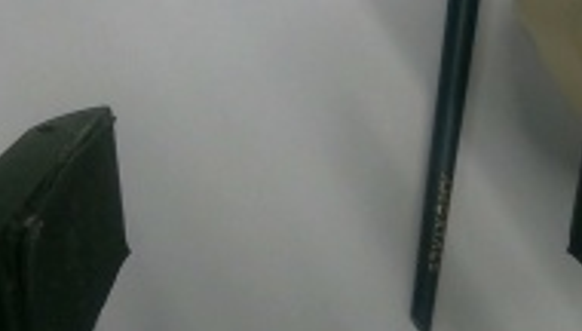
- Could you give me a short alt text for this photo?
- A slim dark stick, like a pencil or pen, on a pale surface, with dark gripper fingers at the edges.
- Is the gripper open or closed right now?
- It looks open.
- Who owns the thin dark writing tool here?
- I can't tell from the photo.
- Which sits closer to the camera, the surface at (47, 170) or the slim dark-teal brush @ (448, 154), in this frame?
- The surface at (47, 170)
- camera to the surface at (255, 87) distance pls
- 0.177 meters
- Given 0.4 meters, is the surface at (191, 170) nearer the camera than that?
- Yep
